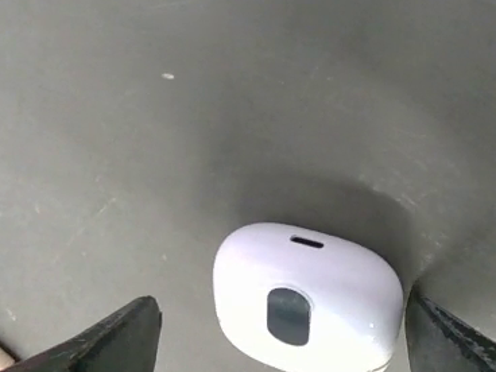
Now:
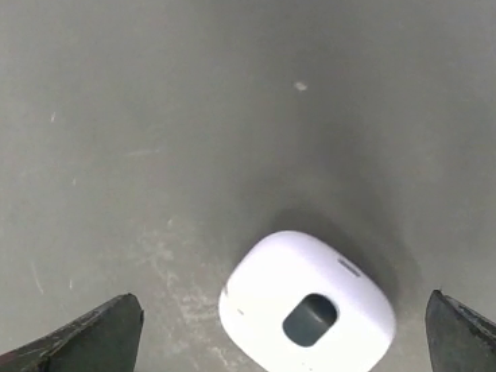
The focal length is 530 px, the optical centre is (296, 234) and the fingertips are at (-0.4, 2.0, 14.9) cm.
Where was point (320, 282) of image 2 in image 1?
[276, 274]
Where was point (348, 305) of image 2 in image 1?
[318, 288]
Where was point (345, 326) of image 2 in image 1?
[327, 313]
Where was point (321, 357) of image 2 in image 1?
[326, 350]
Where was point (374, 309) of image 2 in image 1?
[354, 280]
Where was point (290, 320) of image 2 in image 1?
[271, 321]
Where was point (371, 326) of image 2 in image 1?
[360, 302]
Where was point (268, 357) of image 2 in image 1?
[281, 362]
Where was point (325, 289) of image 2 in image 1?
[284, 280]
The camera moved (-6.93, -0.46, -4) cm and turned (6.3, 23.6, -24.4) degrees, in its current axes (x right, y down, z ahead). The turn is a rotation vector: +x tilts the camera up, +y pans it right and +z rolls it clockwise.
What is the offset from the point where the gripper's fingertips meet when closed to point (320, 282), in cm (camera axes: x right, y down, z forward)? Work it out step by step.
Same point in image 1: (276, 274)
Lens distortion: small
Without the rotation = (276, 274) rotated by (-6.3, -23.6, 24.4) degrees = (14, 276)
Disparity in x = 14 - 320 = -306 px
Pixels from centre = 14 - 296 = -282 px
Depth = (focal length · move right - pixels from centre · move ahead) / disparity = (530 · (-6.93) - (-282) · (-4)) / (-306) = (-3672.9 - 1128) / (-306) = -4800.9 / (-306) = 15.7 cm
Right of the camera = (x - centre x) · depth / focal length = (320 - 296) · 15.7 / 530 = 0.7 cm
Down from the camera = (y - centre y) · depth / focal length = (282 - 234) · 15.7 / 530 = 1.4 cm
From the fingertips = (right, down, depth) - fingertips = (0.7, 1.4, 15.7) - (-0.4, 2.0, 14.9) = (1.1, -0.6, 0.8) cm
Between the fingers? maybe
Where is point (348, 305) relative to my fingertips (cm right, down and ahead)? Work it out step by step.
Same point in image 1: (318, 288)
Lens distortion: small
Without the rotation = (318, 288) rotated by (-6.3, -23.6, 24.4) degrees = (54, 309)
Disparity in x = 54 - 348 = -294 px
Pixels from centre = 54 - 296 = -242 px
Depth = (focal length · move right - pixels from centre · move ahead) / disparity = (530 · (-6.93) - (-242) · (-4)) / (-294) = (-3672.9 - 968) / (-294) = -4640.9 / (-294) = 15.8 cm
Right of the camera = (x - centre x) · depth / focal length = (348 - 296) · 15.8 / 530 = 1.6 cm
Down from the camera = (y - centre y) · depth / focal length = (305 - 234) · 15.8 / 530 = 2.1 cm
From the fingertips = (right, down, depth) - fingertips = (1.6, 2.1, 15.8) - (-0.4, 2.0, 14.9) = (2.0, 0.1, 0.9) cm
Between the fingers? maybe
